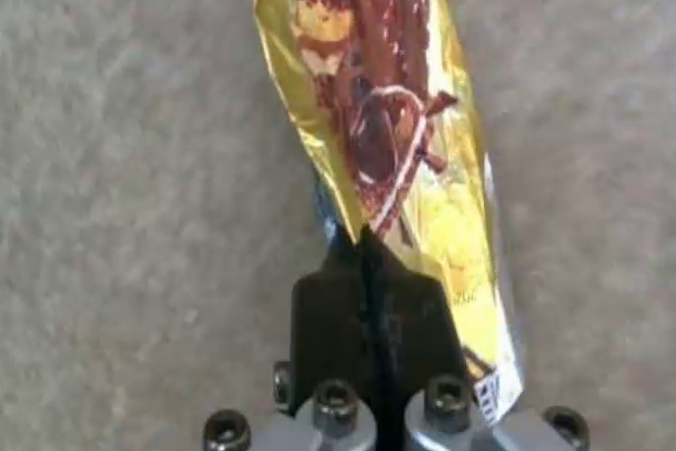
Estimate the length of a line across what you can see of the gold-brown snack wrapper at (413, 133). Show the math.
Real size ≈ 4.7 cm
Opposite edges: (308, 153), (479, 122)
Apparent size = √((479 − 308)² + (153 − 122)²) = 174 px
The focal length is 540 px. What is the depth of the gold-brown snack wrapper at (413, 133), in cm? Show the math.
Depth = focal length × real size / apparent size = 540 × 4.7 / 174 = 14.6 cm
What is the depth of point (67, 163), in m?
0.168
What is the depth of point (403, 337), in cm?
10.8
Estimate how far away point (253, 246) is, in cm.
15.8
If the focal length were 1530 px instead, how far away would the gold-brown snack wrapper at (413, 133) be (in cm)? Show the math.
Depth = focal length × real size / apparent size = 1530 × 4.7 / 174 = 41.3 cm
